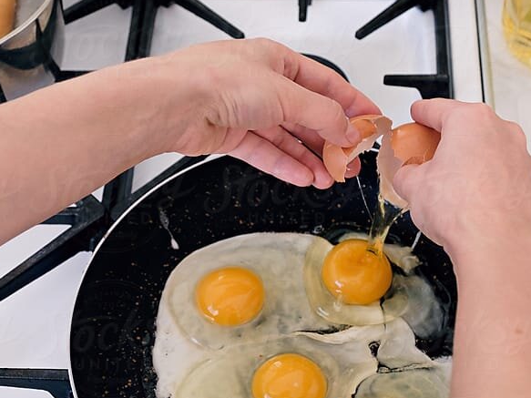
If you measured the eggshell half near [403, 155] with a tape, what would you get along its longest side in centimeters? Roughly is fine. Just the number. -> 4
